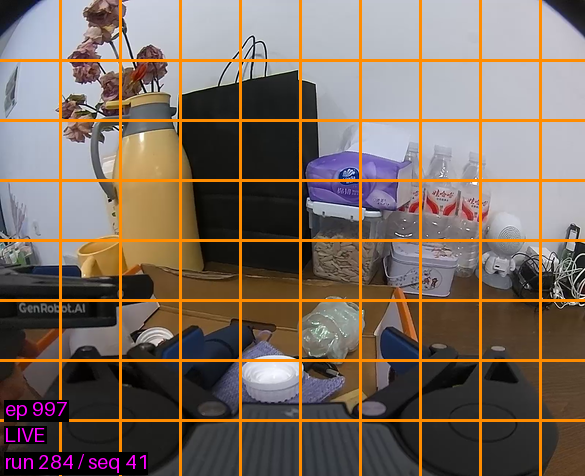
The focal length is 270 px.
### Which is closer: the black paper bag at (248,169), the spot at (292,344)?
the spot at (292,344)

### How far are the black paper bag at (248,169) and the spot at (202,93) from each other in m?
0.177 m

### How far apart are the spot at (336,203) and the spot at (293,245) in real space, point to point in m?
0.105 m

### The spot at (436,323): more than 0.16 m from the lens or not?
yes

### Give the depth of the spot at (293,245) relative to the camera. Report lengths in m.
0.441 m

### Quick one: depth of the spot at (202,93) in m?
0.400 m

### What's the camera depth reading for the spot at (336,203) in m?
0.374 m

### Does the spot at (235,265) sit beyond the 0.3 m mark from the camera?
yes

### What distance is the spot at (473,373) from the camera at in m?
0.064 m

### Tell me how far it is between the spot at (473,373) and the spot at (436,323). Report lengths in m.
0.295 m

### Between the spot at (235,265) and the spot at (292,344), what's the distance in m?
0.241 m

